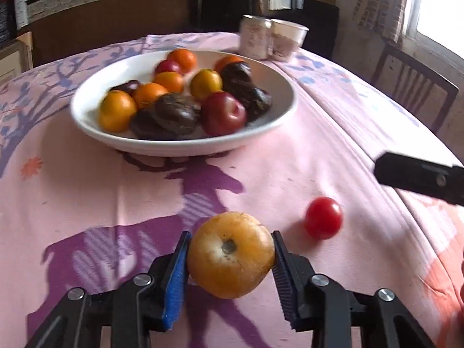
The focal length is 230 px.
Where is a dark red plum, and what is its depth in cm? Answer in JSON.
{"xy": [222, 112], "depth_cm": 17.9}
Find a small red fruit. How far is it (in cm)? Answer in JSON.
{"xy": [323, 217], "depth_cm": 13.9}
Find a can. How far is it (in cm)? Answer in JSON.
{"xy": [254, 36], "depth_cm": 37.2}
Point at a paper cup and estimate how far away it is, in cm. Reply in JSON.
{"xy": [288, 39], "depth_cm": 37.7}
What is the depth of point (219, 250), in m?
0.10
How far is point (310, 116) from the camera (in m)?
0.27
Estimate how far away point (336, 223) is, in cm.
13.7
